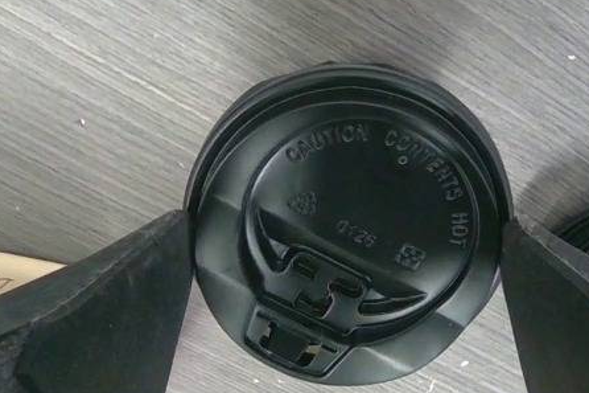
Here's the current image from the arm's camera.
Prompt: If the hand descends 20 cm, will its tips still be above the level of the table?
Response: no

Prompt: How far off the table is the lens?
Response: approx. 23.4 cm

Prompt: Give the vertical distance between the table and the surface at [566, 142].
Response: approx. 0.0 cm

